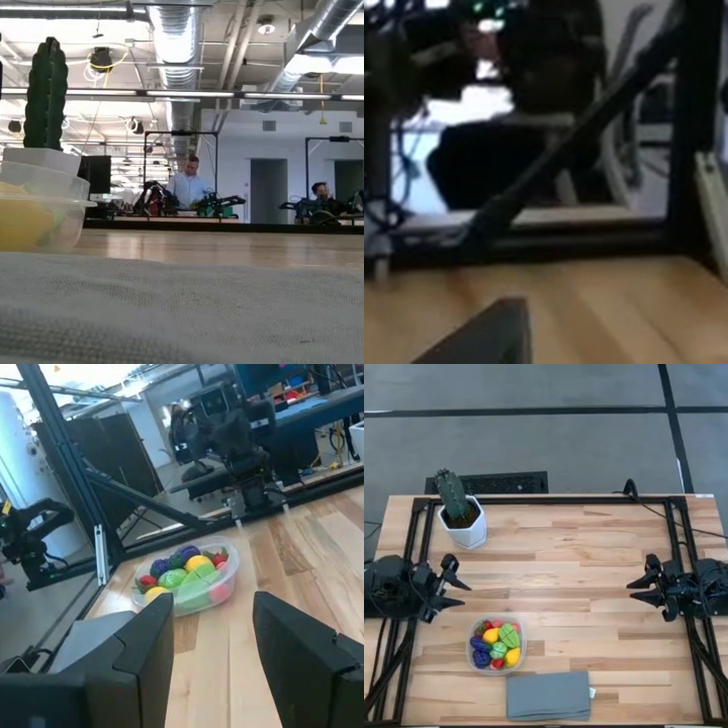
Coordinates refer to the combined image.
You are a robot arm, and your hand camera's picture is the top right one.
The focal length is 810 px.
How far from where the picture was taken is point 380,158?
767mm

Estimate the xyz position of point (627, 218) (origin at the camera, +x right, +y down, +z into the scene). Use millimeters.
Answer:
(94, 42, 931)

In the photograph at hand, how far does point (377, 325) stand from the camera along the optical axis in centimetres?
66.0

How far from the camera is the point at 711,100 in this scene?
845 mm

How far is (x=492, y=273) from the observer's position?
2.604ft

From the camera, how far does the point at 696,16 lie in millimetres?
811

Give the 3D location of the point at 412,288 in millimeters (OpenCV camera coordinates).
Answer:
(-121, 97, 745)

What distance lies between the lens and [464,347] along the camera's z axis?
0.286ft

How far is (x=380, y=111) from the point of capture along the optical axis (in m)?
0.605

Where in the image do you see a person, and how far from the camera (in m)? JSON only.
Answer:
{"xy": [545, 28], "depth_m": 2.290}

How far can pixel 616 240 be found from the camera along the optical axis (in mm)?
860
